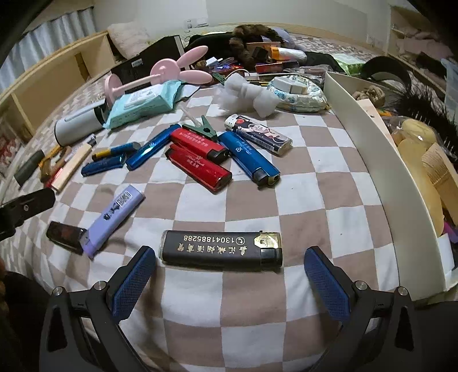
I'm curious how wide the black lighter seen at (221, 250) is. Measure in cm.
2.4 centimeters.

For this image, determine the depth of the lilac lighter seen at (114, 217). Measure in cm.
12.6 centimeters.

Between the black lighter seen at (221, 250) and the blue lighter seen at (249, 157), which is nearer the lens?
The black lighter.

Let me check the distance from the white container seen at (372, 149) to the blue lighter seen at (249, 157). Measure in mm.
125 millimeters.

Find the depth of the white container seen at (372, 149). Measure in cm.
12.7 centimeters.

